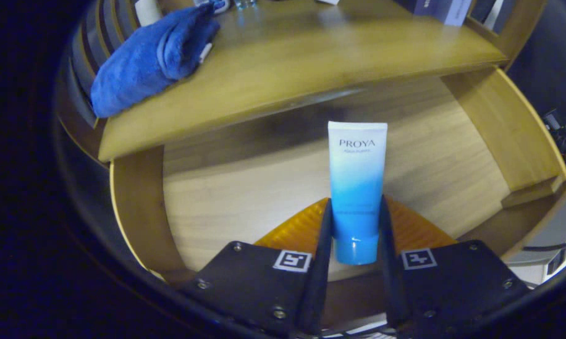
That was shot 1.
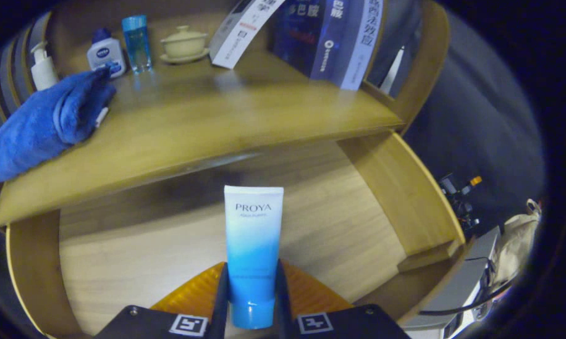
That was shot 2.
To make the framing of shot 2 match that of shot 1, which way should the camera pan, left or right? Left
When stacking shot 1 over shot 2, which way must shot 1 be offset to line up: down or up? Down
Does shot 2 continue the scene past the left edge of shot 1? No
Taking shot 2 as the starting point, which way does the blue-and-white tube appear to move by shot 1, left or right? Right
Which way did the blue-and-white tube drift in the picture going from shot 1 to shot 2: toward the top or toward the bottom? Toward the bottom
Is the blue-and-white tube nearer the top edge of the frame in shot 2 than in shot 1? No
